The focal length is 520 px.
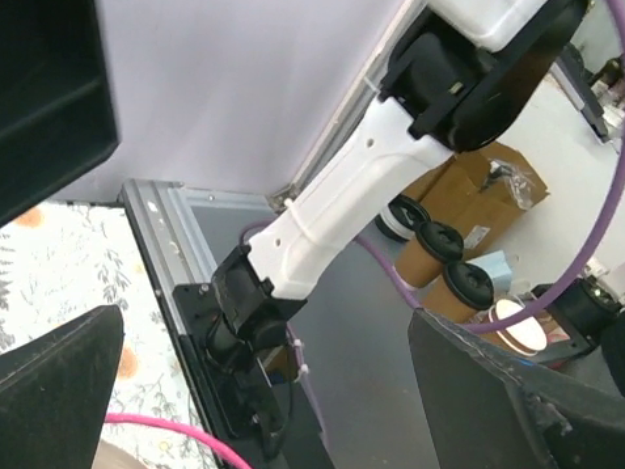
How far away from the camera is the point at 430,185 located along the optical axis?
2.343 metres

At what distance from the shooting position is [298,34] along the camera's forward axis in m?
0.664

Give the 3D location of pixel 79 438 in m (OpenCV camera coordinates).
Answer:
(-0.053, 0.047, 0.111)

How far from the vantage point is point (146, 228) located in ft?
2.178

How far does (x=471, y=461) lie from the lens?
105 mm

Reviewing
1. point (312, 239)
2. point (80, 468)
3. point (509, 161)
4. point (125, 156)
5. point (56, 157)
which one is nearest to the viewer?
point (80, 468)

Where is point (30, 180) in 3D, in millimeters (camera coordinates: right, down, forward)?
(-73, -14, 129)

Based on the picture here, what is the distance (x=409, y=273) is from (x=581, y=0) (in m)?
0.567

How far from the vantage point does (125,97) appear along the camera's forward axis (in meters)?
0.612

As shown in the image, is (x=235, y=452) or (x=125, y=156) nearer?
(x=235, y=452)

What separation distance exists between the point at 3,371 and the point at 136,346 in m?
0.471

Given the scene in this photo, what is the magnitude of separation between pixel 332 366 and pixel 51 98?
22.81 inches

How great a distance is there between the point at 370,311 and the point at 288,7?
17.17 inches

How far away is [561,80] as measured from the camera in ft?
7.113

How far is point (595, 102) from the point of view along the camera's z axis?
2.166 meters

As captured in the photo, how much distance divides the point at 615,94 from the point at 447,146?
220.7 centimetres

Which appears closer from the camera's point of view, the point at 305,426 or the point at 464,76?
the point at 464,76

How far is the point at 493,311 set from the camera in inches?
30.26

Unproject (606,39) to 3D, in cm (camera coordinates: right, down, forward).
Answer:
(127.3, -84.5, 236.2)

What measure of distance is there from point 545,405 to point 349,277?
29.22 inches

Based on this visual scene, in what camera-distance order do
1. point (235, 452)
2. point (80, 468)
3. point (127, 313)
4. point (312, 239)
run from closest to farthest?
point (80, 468) → point (312, 239) → point (235, 452) → point (127, 313)

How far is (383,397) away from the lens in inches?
26.13

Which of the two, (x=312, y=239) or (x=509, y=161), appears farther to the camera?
(x=509, y=161)
